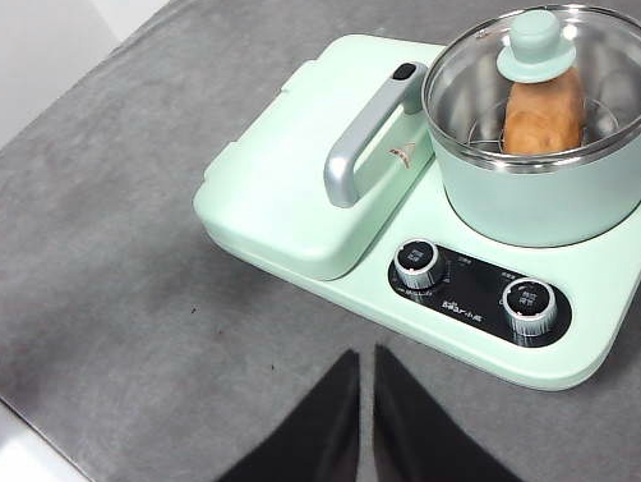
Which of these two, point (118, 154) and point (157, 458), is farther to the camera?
point (118, 154)

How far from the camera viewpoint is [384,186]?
1.470 feet

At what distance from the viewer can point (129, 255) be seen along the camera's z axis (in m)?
0.622

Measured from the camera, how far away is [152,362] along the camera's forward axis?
526mm

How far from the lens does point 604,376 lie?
1.263ft

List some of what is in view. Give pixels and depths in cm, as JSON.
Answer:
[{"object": "chrome handle", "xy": [360, 142], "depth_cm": 42.8}, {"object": "small steamer", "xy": [545, 198], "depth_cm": 35.7}, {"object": "bare grey bench", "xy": [125, 257], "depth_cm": 62.3}, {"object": "potato", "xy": [544, 116], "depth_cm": 36.4}, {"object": "flat green griddle cover", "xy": [291, 169], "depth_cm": 48.7}, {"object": "lid", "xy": [609, 53], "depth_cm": 38.3}]

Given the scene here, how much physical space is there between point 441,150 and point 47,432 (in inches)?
16.12

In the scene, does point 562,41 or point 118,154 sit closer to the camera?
point 562,41

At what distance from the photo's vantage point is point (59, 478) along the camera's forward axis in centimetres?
48.7

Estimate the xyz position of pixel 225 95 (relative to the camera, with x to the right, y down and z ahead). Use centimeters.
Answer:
(-12.2, -18.8, 75.1)

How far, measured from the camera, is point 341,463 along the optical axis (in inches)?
3.63

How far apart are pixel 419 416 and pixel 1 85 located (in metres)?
1.591

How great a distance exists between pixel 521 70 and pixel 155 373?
0.386 metres

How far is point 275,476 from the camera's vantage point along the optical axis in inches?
3.03

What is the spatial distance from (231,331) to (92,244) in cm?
23.1

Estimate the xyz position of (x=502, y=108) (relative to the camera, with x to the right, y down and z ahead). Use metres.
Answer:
(0.138, -0.101, 0.427)

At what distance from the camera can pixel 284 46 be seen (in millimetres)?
777

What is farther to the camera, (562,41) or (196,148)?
(196,148)
